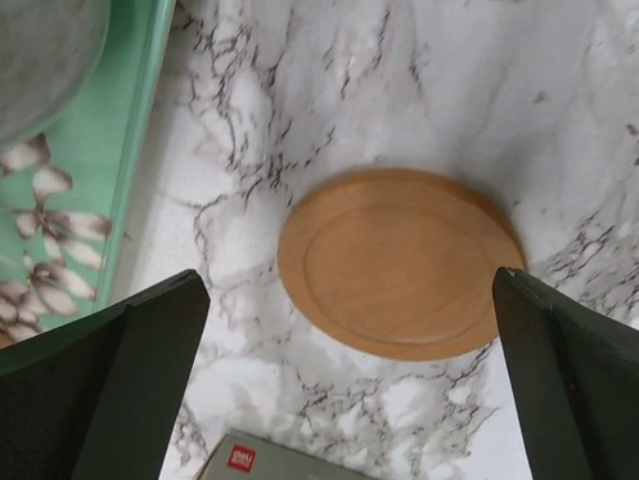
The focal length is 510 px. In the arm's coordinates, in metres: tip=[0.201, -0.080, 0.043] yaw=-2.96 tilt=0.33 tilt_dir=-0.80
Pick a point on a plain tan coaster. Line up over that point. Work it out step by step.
Plain tan coaster: pixel (390, 254)
Going straight down, the gripper lands at: (366, 228)
Gap right in the picture: about 0.008 m
Gap up in the picture: about -0.011 m
Picture right, in the arm's axes = (cos(yaw), sin(yaw)) = (cos(-2.96), sin(-2.96)) = (-0.984, -0.181)
Picture up, in the arm's axes = (-sin(yaw), cos(yaw)) = (0.181, -0.984)
Move = gap right * picture right + gap up * picture up = 0.008 * (-0.984, -0.181) + (-0.011) * (0.181, -0.984) = (-0.010, 0.009) m
Target = tip + move = (0.201, -0.080) + (-0.010, 0.009) = (0.191, -0.071) m
Distance to move = sqrt((-0.010)^2 + 0.009^2) = 0.013 m
Lined up before the move (within 0.02 m)? 0.013 < 0.02, so yes
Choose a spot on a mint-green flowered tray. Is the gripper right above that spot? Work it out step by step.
Mint-green flowered tray: pixel (39, 249)
Going straight down, the gripper lands at: (366, 228)
Gap right in the picture: about -0.140 m
Gap up in the picture: about -0.030 m
Picture right, in the arm's axes = (cos(yaw), sin(yaw)) = (cos(-2.96), sin(-2.96)) = (-0.984, -0.181)
Picture up, in the arm's axes = (-sin(yaw), cos(yaw)) = (0.181, -0.984)
Move = gap right * picture right + gap up * picture up = -0.140 * (-0.984, -0.181) + (-0.030) * (0.181, -0.984) = (0.132, 0.055) m
Target = tip + move = (0.201, -0.080) + (0.132, 0.055) = (0.333, -0.025) m
Distance to move = sqrt(0.132^2 + 0.055^2) = 0.143 m
Lined up (within 0.02 m)? 0.143 >= 0.02, so no
